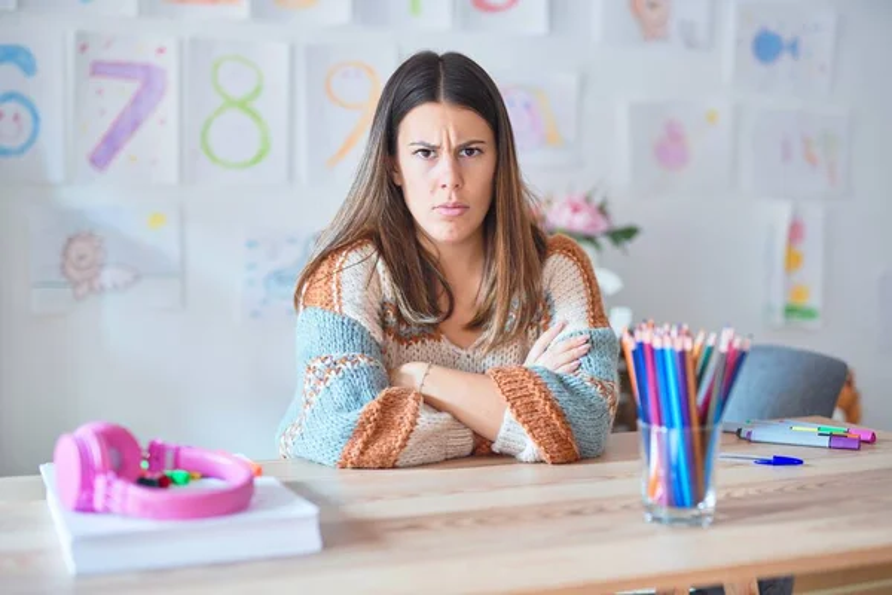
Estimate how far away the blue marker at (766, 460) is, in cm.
142.2
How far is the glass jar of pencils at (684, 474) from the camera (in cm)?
107.8
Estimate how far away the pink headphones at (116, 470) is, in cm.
98.9
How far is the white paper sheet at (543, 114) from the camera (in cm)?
331.8
